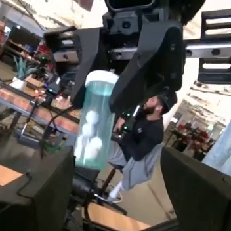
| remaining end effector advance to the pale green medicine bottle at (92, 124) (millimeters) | 35 |
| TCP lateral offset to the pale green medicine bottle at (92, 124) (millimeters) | left 17 |
